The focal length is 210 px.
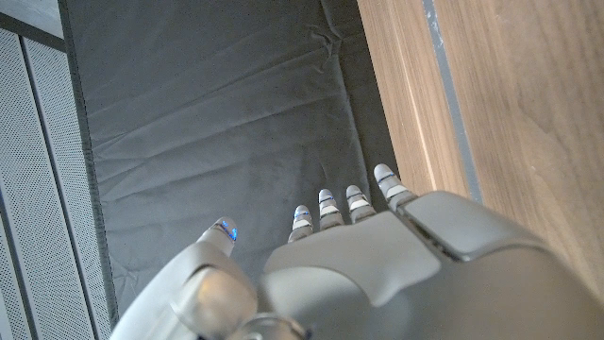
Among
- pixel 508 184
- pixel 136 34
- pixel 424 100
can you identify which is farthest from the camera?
pixel 136 34

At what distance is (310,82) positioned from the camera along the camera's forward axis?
487mm

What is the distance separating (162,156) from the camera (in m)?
0.564

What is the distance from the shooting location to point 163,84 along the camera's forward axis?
566 millimetres

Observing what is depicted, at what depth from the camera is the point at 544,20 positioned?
0.122 metres

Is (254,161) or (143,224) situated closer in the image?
(254,161)

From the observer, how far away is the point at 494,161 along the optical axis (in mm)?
189

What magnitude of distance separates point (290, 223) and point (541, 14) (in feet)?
1.461

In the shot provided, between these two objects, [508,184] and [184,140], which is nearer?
[508,184]

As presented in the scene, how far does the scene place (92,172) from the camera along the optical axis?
0.614 m

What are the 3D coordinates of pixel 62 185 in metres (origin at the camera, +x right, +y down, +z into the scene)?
(-1.207, 0.047, 1.080)

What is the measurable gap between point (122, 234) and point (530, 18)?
2.694ft

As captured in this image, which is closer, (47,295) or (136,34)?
(136,34)

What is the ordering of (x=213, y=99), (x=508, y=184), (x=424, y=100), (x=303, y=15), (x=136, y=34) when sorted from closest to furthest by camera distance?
(x=508, y=184), (x=424, y=100), (x=303, y=15), (x=213, y=99), (x=136, y=34)

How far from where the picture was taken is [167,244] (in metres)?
0.559

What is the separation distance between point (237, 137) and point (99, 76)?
472 millimetres

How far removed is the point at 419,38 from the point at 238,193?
44.1 centimetres

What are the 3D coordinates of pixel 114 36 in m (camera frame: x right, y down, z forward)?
(-0.523, -0.366, 0.601)

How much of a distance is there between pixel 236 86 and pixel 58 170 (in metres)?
1.220

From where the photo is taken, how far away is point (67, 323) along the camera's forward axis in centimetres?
104.5

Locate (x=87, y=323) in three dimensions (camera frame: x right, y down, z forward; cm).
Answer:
(-109.0, 70.5, 109.0)

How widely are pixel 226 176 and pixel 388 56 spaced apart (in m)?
0.419

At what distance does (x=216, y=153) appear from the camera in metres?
0.532
